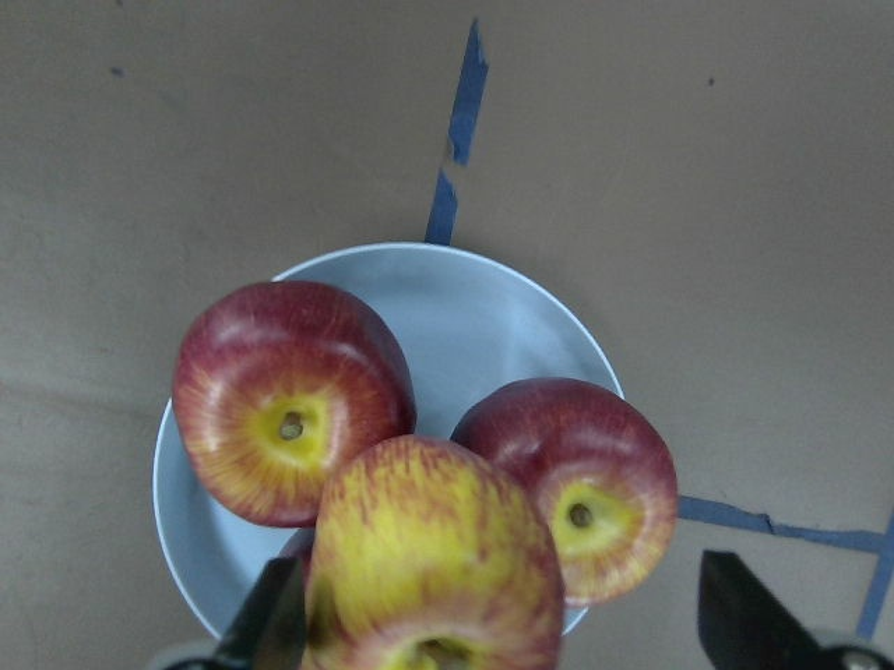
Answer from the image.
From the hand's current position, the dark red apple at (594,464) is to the right.
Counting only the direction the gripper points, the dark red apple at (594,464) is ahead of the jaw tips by 4 centimeters.
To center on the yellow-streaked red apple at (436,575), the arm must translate left.
